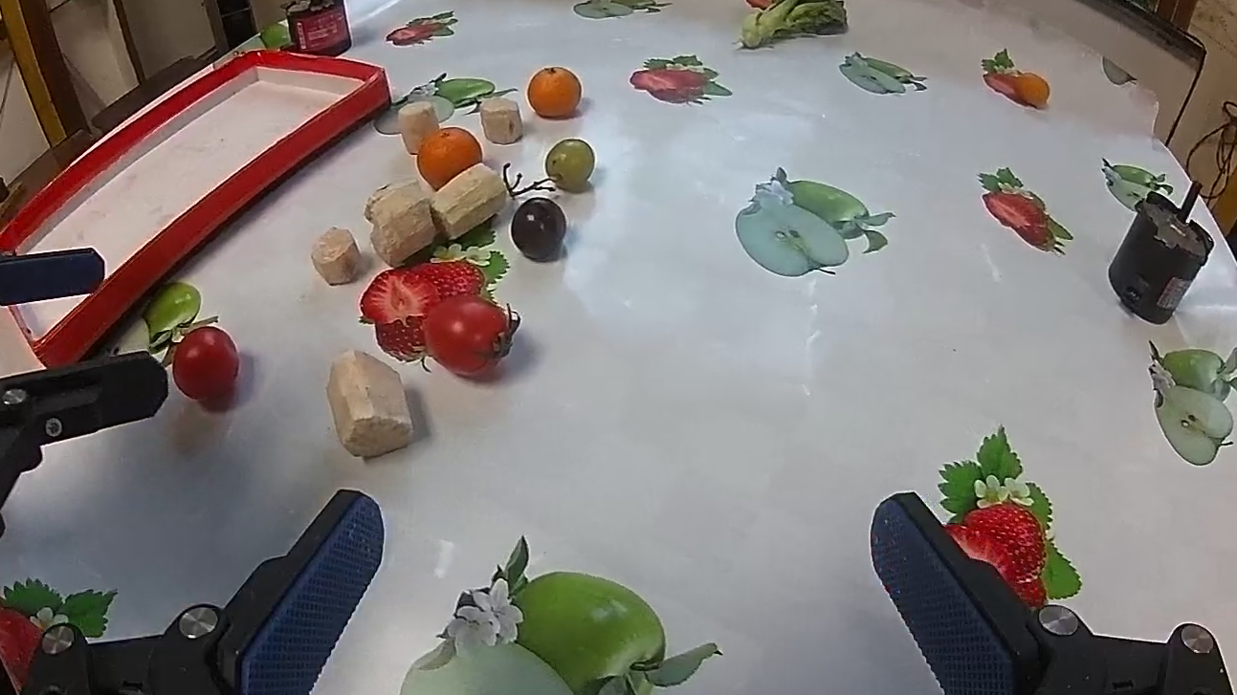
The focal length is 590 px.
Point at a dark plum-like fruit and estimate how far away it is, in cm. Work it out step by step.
Position in the image: (537, 223)
Edges: (539, 199), (539, 260)
Apparent size = 260 − 199 = 61 px
Real size ≈ 2.8 cm
Distance = focal length × real size ÷ apparent size = 590 × 2.8 ÷ 61 = 27.1 cm
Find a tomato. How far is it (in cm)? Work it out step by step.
Position in the image: (467, 330)
Edges: (450, 369), (483, 298)
Apparent size = √((483 − 450)² + (369 − 298)²) = 78 px
Real size ≈ 3.0 cm
Distance = focal length × real size ÷ apparent size = 590 × 3.0 ÷ 78 = 22.7 cm
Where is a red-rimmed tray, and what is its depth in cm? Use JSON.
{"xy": [238, 127], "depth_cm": 37.1}
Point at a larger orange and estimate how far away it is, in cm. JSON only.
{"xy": [452, 149], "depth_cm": 29.5}
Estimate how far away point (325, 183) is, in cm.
32.2
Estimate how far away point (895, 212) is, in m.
0.32
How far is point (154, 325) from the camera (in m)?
0.24
